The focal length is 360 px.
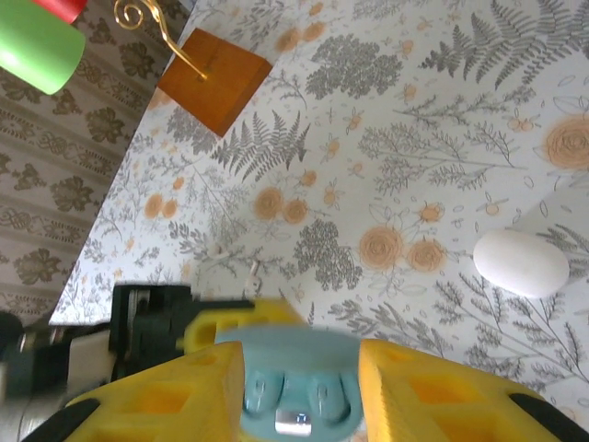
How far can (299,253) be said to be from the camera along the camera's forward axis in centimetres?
37.5

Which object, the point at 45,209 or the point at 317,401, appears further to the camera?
the point at 45,209

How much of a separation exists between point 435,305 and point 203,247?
28.4 centimetres

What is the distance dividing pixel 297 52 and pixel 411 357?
0.470 m

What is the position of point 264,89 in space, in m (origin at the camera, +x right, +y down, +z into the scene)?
(-0.044, -0.177, 0.486)

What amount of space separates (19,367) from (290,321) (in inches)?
4.02

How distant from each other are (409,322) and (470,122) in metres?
0.186

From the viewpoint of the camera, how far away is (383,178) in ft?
1.151

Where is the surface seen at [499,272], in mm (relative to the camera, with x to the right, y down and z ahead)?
(143, 36, 252)

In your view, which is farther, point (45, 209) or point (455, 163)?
point (45, 209)

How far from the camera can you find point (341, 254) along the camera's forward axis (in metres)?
0.349

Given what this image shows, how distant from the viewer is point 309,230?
37.7cm

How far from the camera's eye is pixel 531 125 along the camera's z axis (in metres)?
0.294

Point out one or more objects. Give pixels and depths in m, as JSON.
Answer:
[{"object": "white egg", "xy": [520, 262], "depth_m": 0.246}]

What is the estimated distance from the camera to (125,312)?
0.179 metres

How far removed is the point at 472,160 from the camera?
12.24 inches

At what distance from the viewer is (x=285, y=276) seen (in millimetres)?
376

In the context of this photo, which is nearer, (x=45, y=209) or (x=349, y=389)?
(x=349, y=389)
